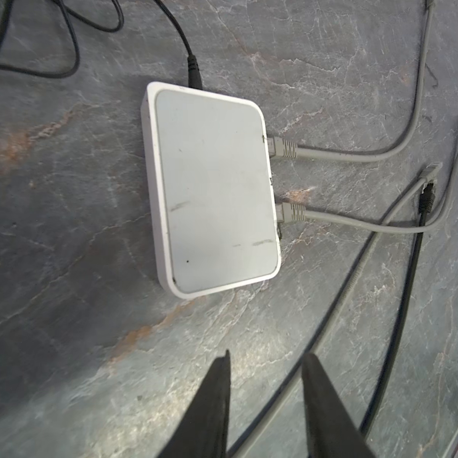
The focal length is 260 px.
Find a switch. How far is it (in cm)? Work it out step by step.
Position in the image: (215, 186)
Edge pixels: (200, 91), (222, 291)
Apparent span = √((222 − 200)² + (291 − 91)²) = 201 px
Real span ≈ 10.3 cm
Distance from the camera = focal length × real span / apparent span = 260 × 10.3 / 201 = 13.3 cm
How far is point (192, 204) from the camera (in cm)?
13.5
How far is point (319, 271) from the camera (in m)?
0.210
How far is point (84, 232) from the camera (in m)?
0.126
